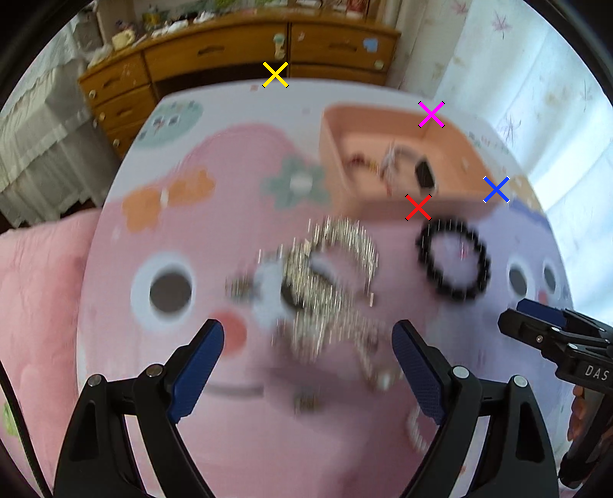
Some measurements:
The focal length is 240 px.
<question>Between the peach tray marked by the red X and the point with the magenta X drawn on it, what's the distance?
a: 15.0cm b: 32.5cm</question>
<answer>a</answer>
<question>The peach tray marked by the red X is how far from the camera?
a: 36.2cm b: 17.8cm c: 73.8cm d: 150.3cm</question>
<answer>b</answer>
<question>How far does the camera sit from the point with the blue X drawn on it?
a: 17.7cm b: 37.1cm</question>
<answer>a</answer>
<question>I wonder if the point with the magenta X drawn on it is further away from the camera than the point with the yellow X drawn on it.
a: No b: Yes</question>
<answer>a</answer>
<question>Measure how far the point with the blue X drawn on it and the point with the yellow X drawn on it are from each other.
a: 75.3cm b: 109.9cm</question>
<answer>a</answer>
